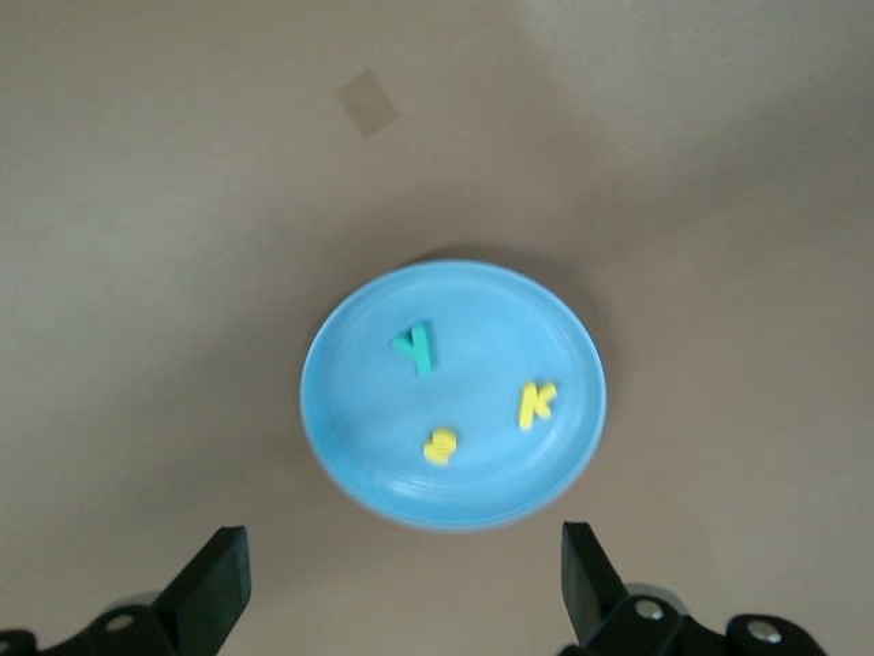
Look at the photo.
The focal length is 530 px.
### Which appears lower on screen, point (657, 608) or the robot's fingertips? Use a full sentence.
Point (657, 608) is lower in the photo.

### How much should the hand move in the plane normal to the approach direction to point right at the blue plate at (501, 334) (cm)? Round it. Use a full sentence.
The sideways and vertical offset from the gripper's axis to the blue plate at (501, 334) is 5 cm right and 5 cm up.

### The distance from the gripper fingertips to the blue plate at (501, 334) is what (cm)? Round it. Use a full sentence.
Measured from the fingertips, the blue plate is 20 cm away.

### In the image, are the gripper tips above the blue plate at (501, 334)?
No.

